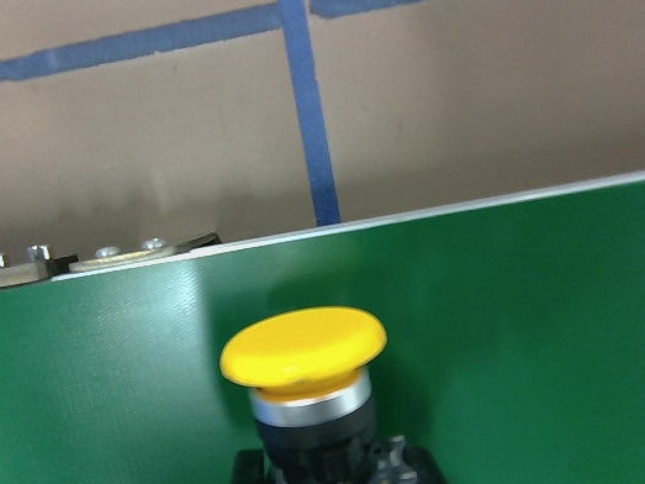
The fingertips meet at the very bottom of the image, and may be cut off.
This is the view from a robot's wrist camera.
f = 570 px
gap fingertips the yellow button seen at <308, 352> (millimetres):
48
